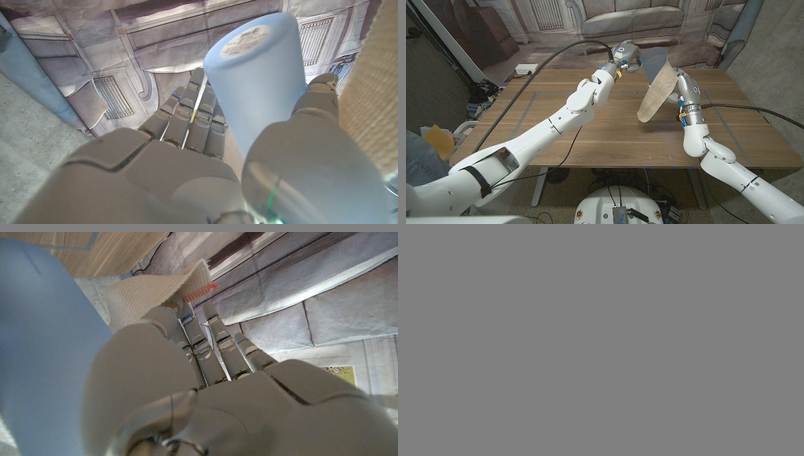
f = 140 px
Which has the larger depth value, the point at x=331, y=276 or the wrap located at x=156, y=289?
The more distant is the point at x=331, y=276.

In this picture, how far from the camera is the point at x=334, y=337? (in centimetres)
Roughly 39.5 centimetres from the viewpoint.

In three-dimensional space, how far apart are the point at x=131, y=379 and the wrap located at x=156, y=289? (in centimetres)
I'd say 8.8 centimetres.

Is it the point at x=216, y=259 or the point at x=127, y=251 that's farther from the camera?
That would be the point at x=127, y=251.

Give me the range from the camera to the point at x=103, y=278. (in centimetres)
71.4 centimetres, roughly.

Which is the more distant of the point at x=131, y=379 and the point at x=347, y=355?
It would be the point at x=347, y=355.

